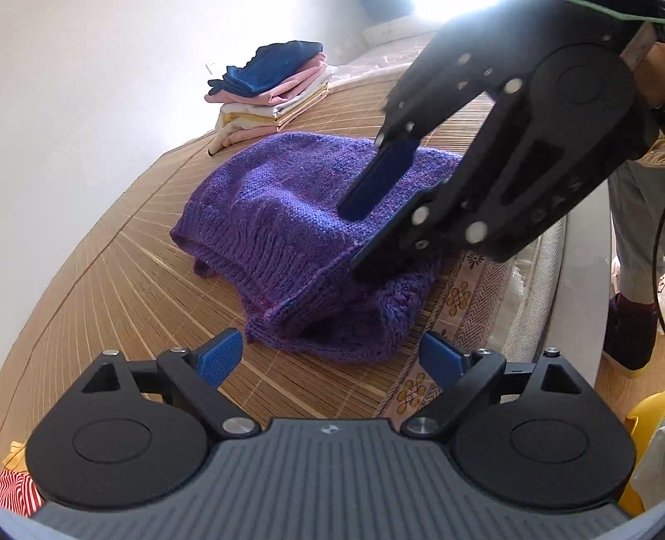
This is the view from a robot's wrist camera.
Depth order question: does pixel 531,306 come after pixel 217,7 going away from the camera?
no
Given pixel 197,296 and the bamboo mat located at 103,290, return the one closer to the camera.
pixel 197,296
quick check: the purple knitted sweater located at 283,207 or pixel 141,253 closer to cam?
the purple knitted sweater located at 283,207
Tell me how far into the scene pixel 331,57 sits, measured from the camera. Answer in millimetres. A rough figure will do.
about 2273 mm
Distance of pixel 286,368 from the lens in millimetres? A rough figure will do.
about 187 mm
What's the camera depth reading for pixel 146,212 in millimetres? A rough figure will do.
about 654 mm
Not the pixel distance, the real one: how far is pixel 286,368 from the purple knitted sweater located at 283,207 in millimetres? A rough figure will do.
about 126 mm
